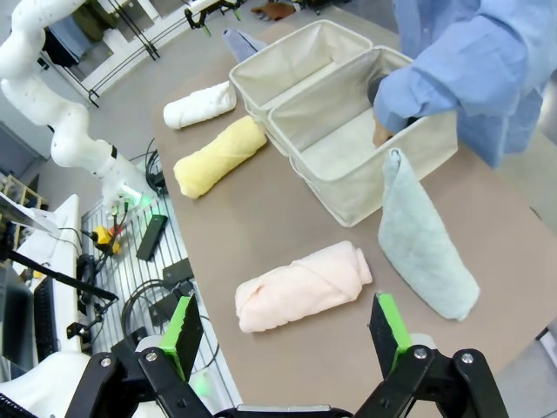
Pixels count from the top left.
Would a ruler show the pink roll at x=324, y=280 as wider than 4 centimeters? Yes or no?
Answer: yes
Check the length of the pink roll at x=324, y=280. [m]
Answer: around 0.211 meters
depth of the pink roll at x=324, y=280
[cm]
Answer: around 44.3 centimeters
